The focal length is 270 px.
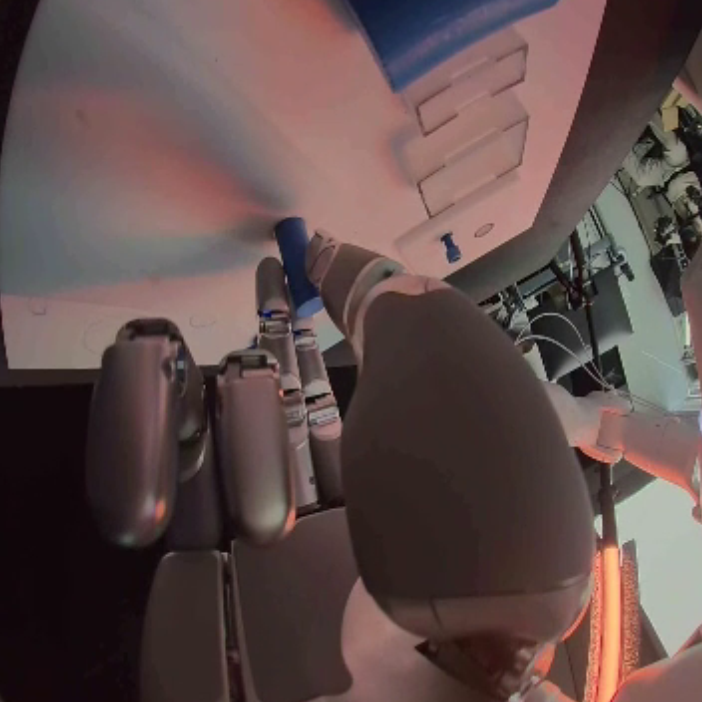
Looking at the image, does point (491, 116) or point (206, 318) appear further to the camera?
point (206, 318)

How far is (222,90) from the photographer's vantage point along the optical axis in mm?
69

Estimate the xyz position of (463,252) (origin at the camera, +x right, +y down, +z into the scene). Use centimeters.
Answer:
(12.2, -8.6, 26.9)

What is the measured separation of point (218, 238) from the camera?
0.129 m

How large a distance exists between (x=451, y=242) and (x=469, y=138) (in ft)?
0.359

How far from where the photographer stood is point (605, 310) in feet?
3.511

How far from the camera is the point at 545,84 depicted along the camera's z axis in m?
0.097

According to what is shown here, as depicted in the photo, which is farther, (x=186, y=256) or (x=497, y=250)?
(x=497, y=250)

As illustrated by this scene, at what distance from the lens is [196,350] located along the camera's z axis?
22.9 centimetres

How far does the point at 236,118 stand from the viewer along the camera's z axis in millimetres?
80

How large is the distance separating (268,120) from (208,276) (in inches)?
3.66

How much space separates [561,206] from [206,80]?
0.406 m

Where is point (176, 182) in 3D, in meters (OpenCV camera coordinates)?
(-0.073, -0.055, 0.090)

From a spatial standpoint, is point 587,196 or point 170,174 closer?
point 170,174

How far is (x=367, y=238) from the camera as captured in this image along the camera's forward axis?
0.190 metres

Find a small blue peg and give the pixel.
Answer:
(294, 256)

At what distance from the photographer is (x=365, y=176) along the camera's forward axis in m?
0.135

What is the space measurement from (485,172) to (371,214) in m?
0.075
